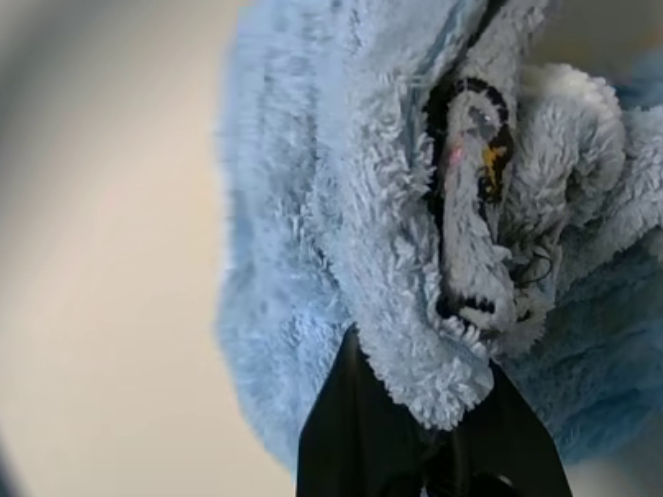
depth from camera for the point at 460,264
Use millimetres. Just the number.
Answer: 94
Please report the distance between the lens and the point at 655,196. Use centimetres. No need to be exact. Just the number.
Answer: 12
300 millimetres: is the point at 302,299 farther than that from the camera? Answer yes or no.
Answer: no
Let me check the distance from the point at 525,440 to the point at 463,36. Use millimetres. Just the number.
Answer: 60
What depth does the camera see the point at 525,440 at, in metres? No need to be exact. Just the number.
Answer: 0.09
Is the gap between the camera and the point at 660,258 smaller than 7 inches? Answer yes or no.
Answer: yes
